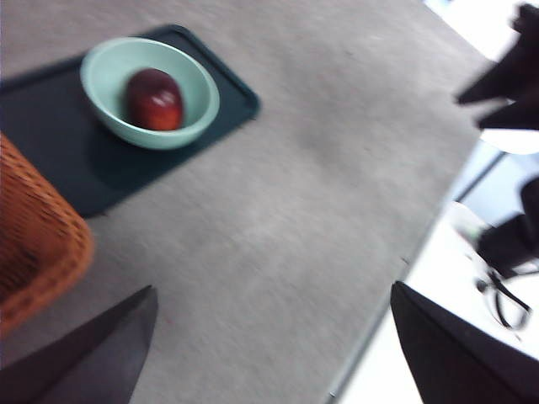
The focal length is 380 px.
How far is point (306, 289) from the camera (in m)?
0.39
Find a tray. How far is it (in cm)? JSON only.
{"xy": [59, 161], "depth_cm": 35.5}
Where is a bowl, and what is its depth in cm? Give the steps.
Pixel: (108, 66)
Edge pixels: (101, 43), (196, 137)
Apparent span = sqrt((196 - 101)**2 + (137 - 43)**2) = 134 px
Physical span ~ 12.5 cm
Distance = focal length * physical span / apparent span = 380 * 12.5 / 134 = 35.4 cm
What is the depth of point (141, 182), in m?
0.38
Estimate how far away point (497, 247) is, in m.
0.48
